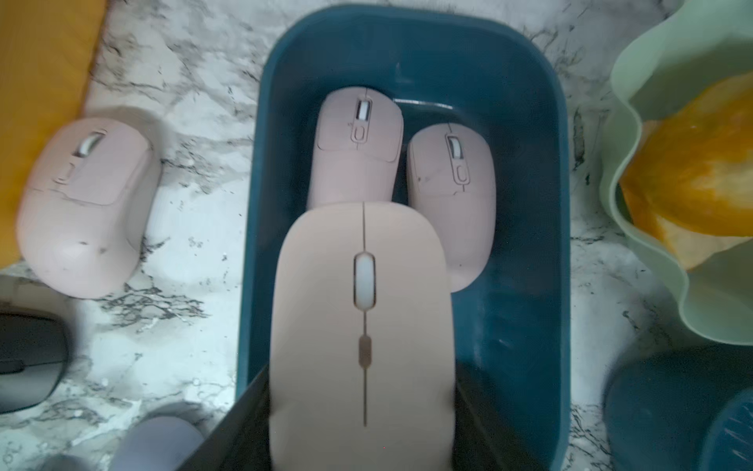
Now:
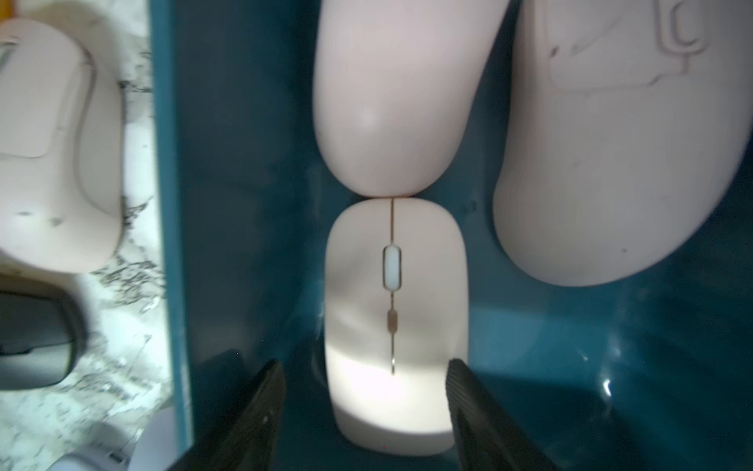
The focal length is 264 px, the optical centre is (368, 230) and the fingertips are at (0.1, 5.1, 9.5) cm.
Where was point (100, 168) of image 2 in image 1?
[138, 215]
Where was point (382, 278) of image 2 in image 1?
[354, 295]
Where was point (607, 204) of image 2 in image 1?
[445, 244]
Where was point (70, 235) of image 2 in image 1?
[106, 262]
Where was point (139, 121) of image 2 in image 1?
[171, 185]
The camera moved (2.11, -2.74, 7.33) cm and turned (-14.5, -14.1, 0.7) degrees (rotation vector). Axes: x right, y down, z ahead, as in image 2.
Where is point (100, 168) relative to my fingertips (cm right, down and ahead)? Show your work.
In image 1: (138, 215)
Lens distortion: small
With the camera's turn undone = (138, 215) rotated by (14.5, 14.1, -0.7) degrees = (227, 155)
Disparity in x = 227 − 100 = 127 px
Pixels from centre = 227 − 368 = -141 px
Depth = (focal length × move right − pixels from centre × move ahead) ÷ disparity = (264 × 2.11 − (-141) × 7.33) ÷ 127 = (557.04 − (-1033.53)) ÷ 127 = 1590.57 ÷ 127 = 12.5 cm
Right of the camera ≈ -12.7 cm
Down from the camera ≈ -2.7 cm
Offset = (right, down, depth) − fingertips = (-12.7, -2.7, 12.5) − (0.1, 5.1, 9.5) = (-12.8, -7.8, 3.0) cm
Between the fingers? no
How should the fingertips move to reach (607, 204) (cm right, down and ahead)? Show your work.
In image 1: (445, 244)
Lens distortion: small
With the camera's turn undone = (445, 244) rotated by (14.5, 14.1, -0.7) degrees = (525, 172)
Disparity in x = 525 − 607 = -82 px
Pixels from centre = 525 − 368 = 157 px
Depth = (focal length × move right − pixels from centre × move ahead) ÷ disparity = (264 × 2.11 − 157 × 7.33) ÷ (-82) = (557.04 − 1150.81) ÷ (-82) = -593.77 ÷ (-82) = 7.2 cm
Right of the camera = (x − centre x) × depth ÷ focal length = (607 − 368) × 7.2 ÷ 264 = 6.5 cm
Down from the camera = (y − centre y) × depth ÷ focal length = (204 − 230) × 7.2 ÷ 264 = -0.7 cm
Offset = (right, down, depth) − fingertips = (6.5, -0.7, 7.2) − (0.1, 5.1, 9.5) = (6.4, -5.8, -2.3) cm
Between the fingers? no
